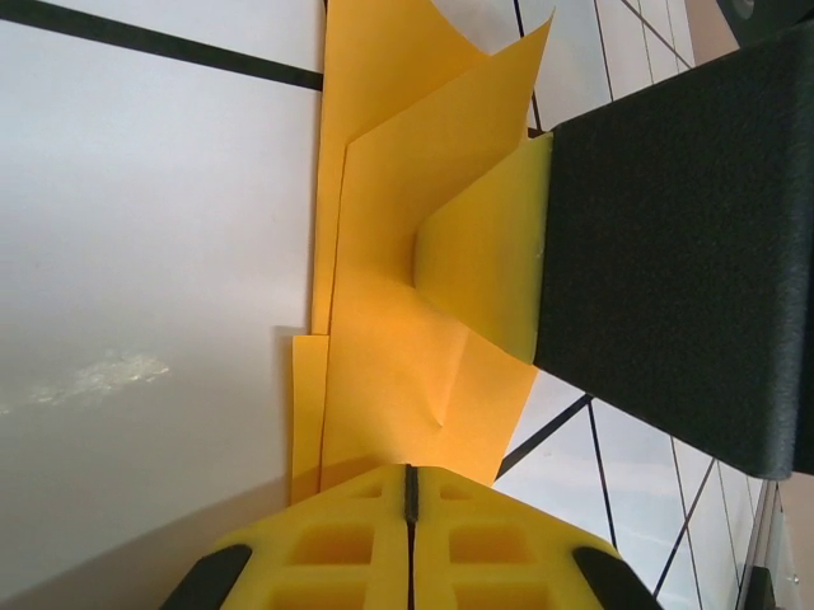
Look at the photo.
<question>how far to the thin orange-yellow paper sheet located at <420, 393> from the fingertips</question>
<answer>The thin orange-yellow paper sheet located at <420, 393> sits 1.0 in from the gripper's fingertips.</answer>
